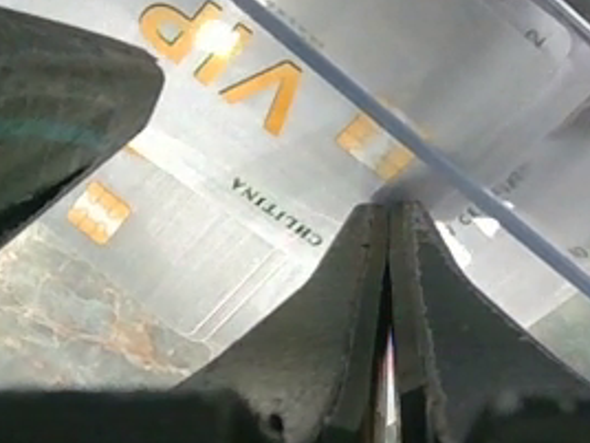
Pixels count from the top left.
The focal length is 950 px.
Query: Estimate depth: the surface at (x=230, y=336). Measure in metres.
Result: The camera is 0.187m from the surface at (x=230, y=336).
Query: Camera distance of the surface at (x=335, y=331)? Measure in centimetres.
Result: 9.3cm from the camera.
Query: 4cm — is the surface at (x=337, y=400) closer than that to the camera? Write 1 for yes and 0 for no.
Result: 0
